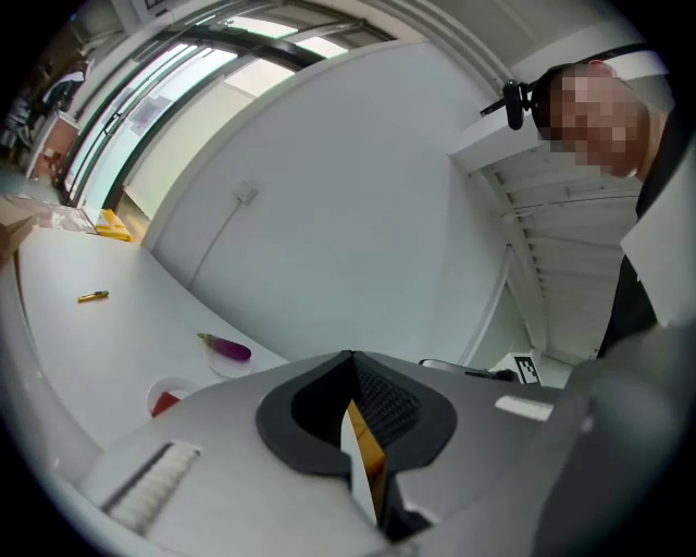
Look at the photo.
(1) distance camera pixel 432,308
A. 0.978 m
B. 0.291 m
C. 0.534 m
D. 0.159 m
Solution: A. 0.978 m
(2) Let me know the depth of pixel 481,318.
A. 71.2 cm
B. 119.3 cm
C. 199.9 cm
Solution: B. 119.3 cm
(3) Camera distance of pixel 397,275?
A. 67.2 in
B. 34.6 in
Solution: B. 34.6 in
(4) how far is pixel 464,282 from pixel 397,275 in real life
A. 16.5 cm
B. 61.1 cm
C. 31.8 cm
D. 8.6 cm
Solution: B. 61.1 cm
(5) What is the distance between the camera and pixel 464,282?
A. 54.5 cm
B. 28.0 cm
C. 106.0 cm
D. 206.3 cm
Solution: C. 106.0 cm
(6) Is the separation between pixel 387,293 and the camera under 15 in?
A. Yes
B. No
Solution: B. No
